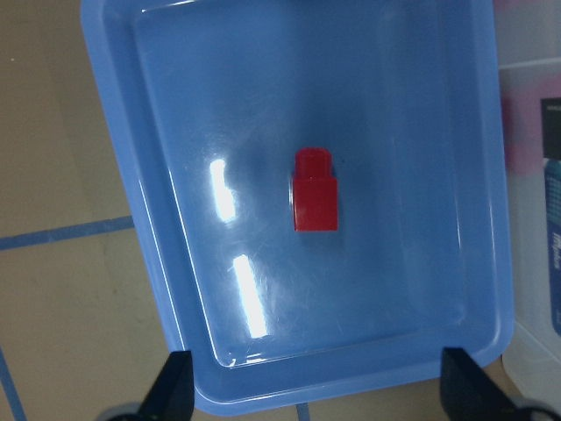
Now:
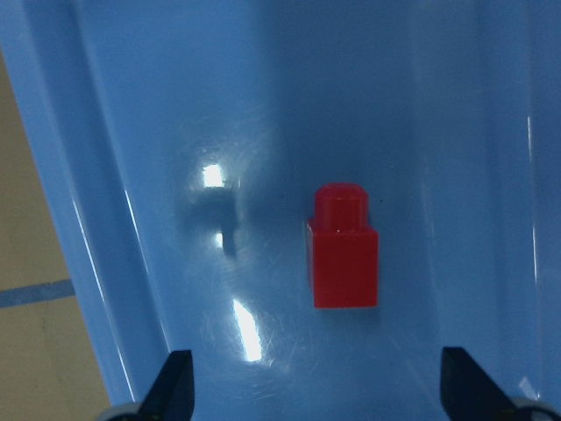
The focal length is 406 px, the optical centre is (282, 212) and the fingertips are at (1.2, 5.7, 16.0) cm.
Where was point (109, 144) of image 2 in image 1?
[154, 121]
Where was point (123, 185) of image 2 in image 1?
[163, 150]
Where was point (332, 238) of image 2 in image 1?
[306, 182]
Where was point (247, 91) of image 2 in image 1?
[250, 84]
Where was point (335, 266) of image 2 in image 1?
[308, 201]
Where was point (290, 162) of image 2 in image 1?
[279, 134]
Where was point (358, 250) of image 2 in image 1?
[323, 190]
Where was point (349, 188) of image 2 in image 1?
[319, 150]
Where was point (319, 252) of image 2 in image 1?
[297, 192]
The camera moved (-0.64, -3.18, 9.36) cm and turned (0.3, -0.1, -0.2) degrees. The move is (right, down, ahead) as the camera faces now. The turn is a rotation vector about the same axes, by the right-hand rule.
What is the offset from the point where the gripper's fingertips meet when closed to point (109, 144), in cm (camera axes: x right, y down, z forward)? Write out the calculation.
Same point in image 1: (154, 121)
Lens distortion: small
Without the rotation = (154, 121) rotated by (-0.3, 0.1, 0.2) degrees = (155, 123)
Parallax in x = 155 − 109 = 46 px
Pixels from centre = 155 − 282 = -127 px
Depth = (focal length × move right − pixels from centre × move ahead) ÷ parallax = (406 × (-0.64) − (-127) × 9.36) ÷ 46 = (-259.84 − (-1188.72)) ÷ 46 = 928.88 ÷ 46 = 20.2 cm
Right of the camera = (x − centre x) × depth ÷ focal length = (109 − 282) × 20.2 ÷ 406 = -8.6 cm
Down from the camera = (y − centre y) × depth ÷ focal length = (144 − 212) × 20.2 ÷ 406 = -3.4 cm
Offset = (right, down, depth) − fingertips = (-8.6, -3.4, 20.2) − (1.2, 5.7, 16.0) = (-9.8, -9.1, 4.2) cm
If I closed now, would that point be between the fingertips? no
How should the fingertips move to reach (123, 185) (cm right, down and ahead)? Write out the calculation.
Same point in image 1: (163, 150)
Lens distortion: small
Without the rotation = (163, 150) rotated by (-0.3, 0.1, 0.2) degrees = (164, 152)
Parallax in x = 164 − 123 = 41 px
Pixels from centre = 164 − 282 = -118 px
Depth = (focal length × move right − pixels from centre × move ahead) ÷ parallax = (406 × (-0.64) − (-118) × 9.36) ÷ 41 = (-259.84 − (-1104.48)) ÷ 41 = 844.64 ÷ 41 = 20.6 cm
Right of the camera = (x − centre x) × depth ÷ focal length = (123 − 282) × 20.6 ÷ 406 = -8.1 cm
Down from the camera = (y − centre y) × depth ÷ focal length = (185 − 212) × 20.6 ÷ 406 = -1.4 cm
Offset = (right, down, depth) − fingertips = (-8.1, -1.4, 20.6) − (1.2, 5.7, 16.0) = (-9.3, -7.1, 4.6) cm
If I closed now, would that point be between the fingertips? no
